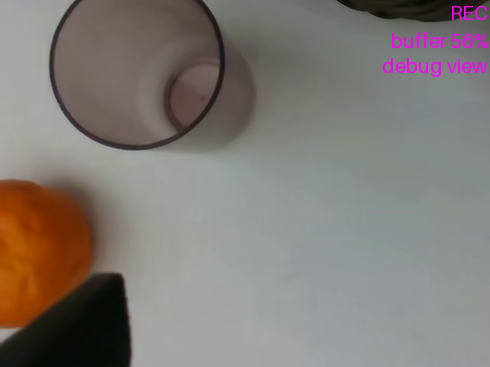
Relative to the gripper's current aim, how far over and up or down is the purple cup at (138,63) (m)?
left: 0.084, up: 0.007
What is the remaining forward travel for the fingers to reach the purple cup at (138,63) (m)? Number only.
0.175
